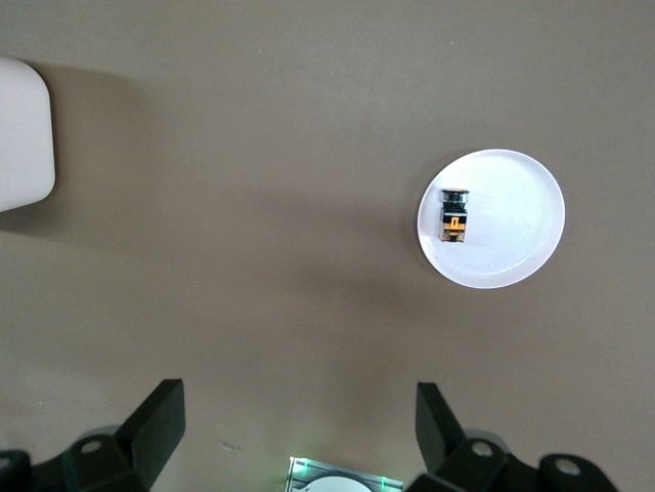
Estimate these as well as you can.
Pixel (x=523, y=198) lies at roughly 509 millimeters from the camera.
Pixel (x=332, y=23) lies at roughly 488 millimeters from the camera.
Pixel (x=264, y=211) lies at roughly 563 millimeters from the camera.
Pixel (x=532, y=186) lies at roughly 501 millimeters from the camera.
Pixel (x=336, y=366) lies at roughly 615 millimeters from the camera.
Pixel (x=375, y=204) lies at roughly 542 millimeters from the camera.
